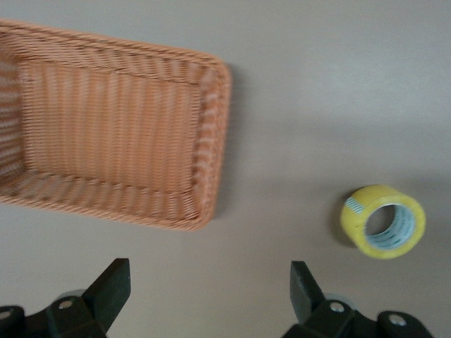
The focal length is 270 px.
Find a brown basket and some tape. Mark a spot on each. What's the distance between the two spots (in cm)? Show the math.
Brown basket: at (113, 123), depth ~ 42.0 cm
Tape: at (395, 241), depth ~ 43.2 cm
Offset across the image ~ 48.1 cm
Depth offset = 43.2 - 42.0 = 1.2 cm
Total distance = sqrt(offset across the image**2 + depth offset**2) = sqrt(48.1**2 + 1.2**2) = 48.1 cm
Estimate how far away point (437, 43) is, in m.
0.393
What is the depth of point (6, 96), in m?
0.392
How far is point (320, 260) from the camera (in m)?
0.481
